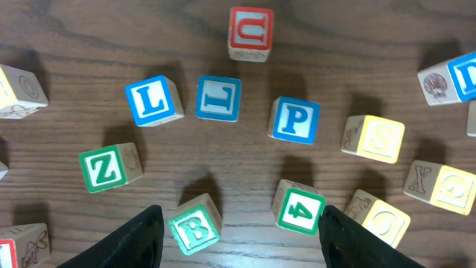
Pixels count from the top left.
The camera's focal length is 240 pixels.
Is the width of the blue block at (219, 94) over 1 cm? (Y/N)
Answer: Y
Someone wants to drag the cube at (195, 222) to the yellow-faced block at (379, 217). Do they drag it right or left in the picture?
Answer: right
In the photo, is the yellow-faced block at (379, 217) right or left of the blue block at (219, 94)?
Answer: right
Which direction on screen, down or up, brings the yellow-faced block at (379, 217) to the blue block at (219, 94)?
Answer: up
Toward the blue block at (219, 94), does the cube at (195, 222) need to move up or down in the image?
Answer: up
